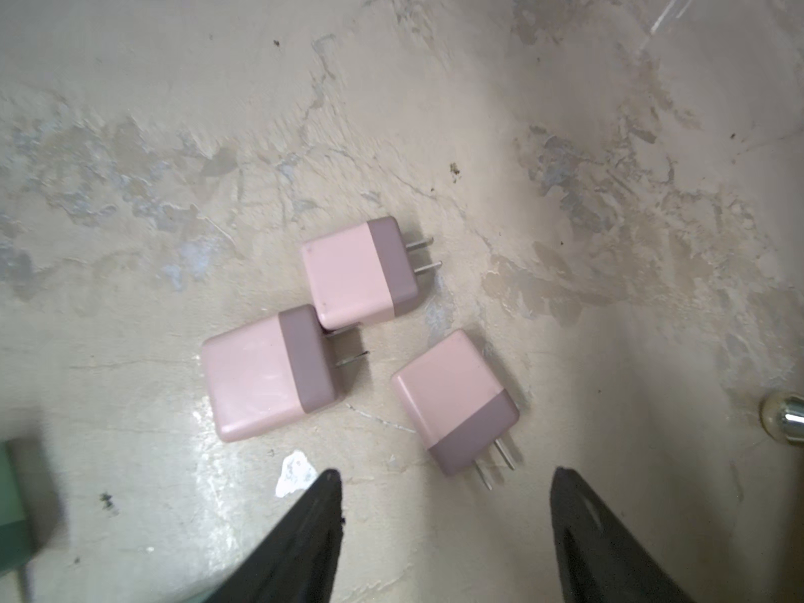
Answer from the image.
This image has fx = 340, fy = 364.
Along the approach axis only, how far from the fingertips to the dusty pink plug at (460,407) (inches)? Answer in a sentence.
I'd say 1.9 inches.
